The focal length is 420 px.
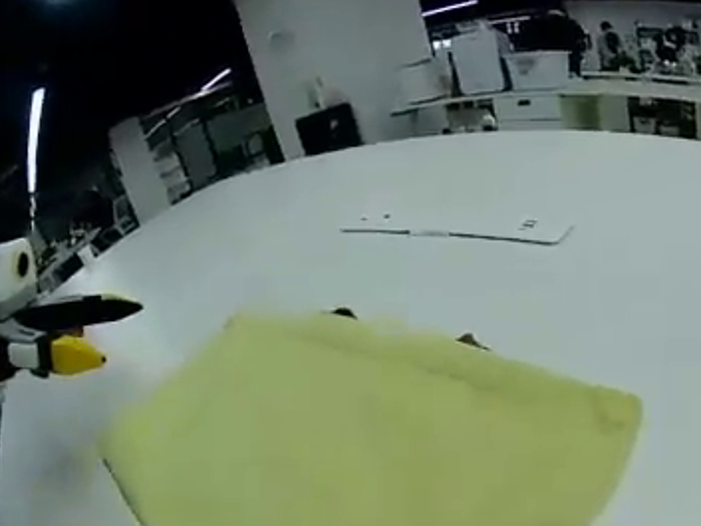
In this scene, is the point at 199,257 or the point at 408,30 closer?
the point at 199,257

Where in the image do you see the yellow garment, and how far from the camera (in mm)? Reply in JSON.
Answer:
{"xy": [374, 489], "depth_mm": 184}

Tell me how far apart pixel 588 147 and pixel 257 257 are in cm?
60.6

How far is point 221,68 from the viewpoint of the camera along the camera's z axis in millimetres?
5738

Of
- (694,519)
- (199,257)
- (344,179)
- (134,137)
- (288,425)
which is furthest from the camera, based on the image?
(134,137)

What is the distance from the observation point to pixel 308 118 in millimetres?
2760

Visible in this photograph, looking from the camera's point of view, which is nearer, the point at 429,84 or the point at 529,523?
the point at 529,523

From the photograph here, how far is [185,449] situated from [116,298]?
18.4 centimetres

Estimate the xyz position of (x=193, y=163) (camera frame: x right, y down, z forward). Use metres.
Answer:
(-2.444, -1.642, 6.126)

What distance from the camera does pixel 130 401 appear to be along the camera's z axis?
14.30 inches

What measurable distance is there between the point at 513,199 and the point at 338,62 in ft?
8.559

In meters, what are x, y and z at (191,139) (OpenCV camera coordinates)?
(-2.491, -2.023, 6.067)

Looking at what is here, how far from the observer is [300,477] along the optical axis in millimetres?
208

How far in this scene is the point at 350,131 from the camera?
2.769 meters

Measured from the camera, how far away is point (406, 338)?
0.292m

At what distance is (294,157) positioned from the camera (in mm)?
3265

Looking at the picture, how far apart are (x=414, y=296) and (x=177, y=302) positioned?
0.365 m

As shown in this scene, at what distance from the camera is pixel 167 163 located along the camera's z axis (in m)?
5.995
